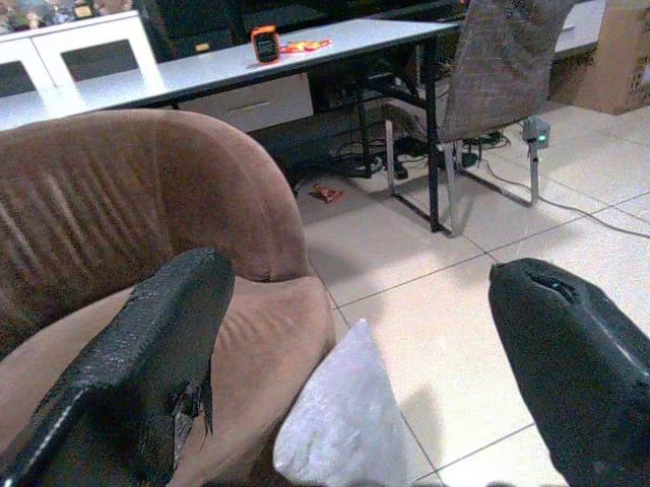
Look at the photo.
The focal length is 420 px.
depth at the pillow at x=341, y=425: 21.1 inches
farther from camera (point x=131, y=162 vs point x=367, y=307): point x=367, y=307
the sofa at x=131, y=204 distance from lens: 32.9 inches
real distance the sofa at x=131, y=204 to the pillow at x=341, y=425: 23.7 inches
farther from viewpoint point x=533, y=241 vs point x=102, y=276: point x=533, y=241
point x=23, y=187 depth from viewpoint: 30.6 inches
